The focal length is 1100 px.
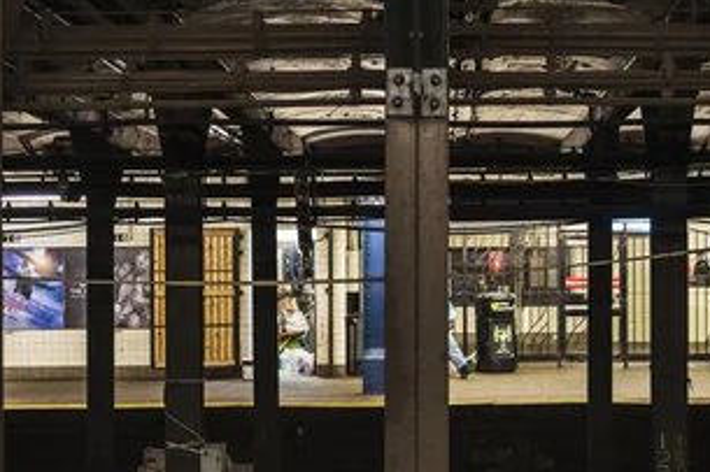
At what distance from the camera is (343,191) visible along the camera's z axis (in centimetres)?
668

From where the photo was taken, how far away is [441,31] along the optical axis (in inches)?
116

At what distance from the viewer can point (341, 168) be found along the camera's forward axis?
5.97 meters

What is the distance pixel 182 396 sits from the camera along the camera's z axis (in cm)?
528

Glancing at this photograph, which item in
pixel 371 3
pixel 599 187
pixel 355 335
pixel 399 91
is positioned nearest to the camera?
pixel 399 91

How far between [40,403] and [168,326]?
6424 millimetres

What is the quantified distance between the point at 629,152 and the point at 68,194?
315 centimetres

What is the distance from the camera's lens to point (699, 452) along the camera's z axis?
10.0 metres

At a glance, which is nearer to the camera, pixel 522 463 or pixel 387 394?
pixel 387 394

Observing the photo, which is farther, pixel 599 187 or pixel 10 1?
pixel 599 187

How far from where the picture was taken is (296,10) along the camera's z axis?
5.29 meters

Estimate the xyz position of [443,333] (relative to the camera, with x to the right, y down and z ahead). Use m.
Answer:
(0.24, 0.27, 2.98)

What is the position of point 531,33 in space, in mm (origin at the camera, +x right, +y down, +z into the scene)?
(519, -593, 3203)

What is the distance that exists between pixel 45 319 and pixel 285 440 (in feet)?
22.2

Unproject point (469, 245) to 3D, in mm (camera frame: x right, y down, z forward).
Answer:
(1742, 143, 16642)

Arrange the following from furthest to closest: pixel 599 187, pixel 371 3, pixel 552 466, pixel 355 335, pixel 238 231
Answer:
1. pixel 355 335
2. pixel 238 231
3. pixel 552 466
4. pixel 599 187
5. pixel 371 3

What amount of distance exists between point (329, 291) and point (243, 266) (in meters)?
1.33

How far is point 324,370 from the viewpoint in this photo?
1634cm

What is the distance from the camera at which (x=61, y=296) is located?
16035 mm

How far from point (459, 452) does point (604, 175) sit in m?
4.34

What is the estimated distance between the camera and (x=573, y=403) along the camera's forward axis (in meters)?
10.4

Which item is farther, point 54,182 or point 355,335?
point 355,335

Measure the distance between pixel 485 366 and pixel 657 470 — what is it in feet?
35.8
